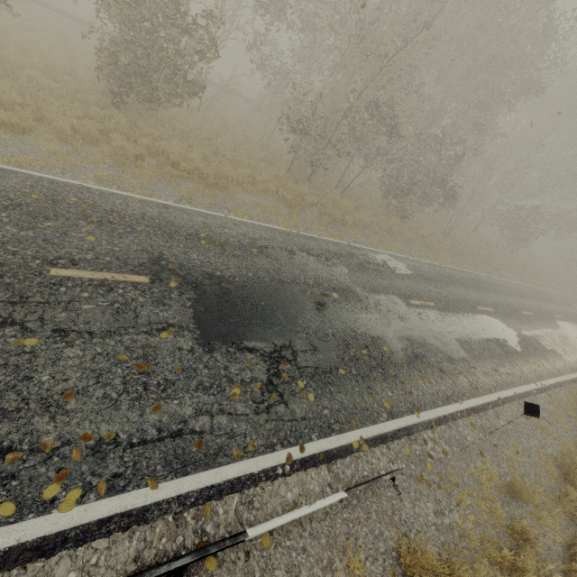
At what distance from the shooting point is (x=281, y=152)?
20.1 metres

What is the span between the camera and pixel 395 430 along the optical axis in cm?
570

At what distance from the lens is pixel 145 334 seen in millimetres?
4738

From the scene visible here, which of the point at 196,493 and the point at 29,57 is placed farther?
the point at 29,57

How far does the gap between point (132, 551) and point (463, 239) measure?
1146 inches

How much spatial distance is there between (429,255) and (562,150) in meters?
21.1

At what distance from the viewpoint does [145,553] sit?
10.1 feet

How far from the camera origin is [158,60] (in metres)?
12.1

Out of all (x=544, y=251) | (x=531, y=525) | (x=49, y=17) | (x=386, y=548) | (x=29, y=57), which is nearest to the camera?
(x=386, y=548)

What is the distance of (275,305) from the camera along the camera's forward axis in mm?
6797

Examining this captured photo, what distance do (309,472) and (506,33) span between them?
70.1ft

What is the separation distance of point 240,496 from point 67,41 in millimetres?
25376

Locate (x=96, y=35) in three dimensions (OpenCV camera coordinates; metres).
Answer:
(-14.41, -19.02, 21.70)

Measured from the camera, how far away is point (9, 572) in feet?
8.54

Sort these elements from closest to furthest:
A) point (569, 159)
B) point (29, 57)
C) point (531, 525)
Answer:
point (531, 525) < point (29, 57) < point (569, 159)

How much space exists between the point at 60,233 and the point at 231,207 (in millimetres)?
5673

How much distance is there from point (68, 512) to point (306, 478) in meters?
2.94

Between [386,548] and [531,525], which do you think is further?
[531,525]

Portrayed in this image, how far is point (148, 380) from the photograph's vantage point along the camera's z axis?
4.23m

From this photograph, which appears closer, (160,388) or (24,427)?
(24,427)

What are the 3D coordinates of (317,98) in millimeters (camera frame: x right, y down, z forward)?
(1428, -9250, 14062)

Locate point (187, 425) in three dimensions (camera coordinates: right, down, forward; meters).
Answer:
(-1.42, 1.91, 4.04)

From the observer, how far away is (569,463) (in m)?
7.08
